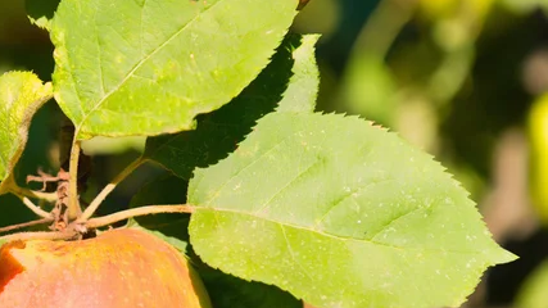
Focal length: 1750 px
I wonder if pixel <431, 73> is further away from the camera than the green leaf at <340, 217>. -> Yes
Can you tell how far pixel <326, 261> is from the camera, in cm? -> 43.5 cm
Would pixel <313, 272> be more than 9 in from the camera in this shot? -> Yes
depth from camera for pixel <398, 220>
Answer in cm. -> 43.9 cm
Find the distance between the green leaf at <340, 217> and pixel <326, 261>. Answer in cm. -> 1.3 cm
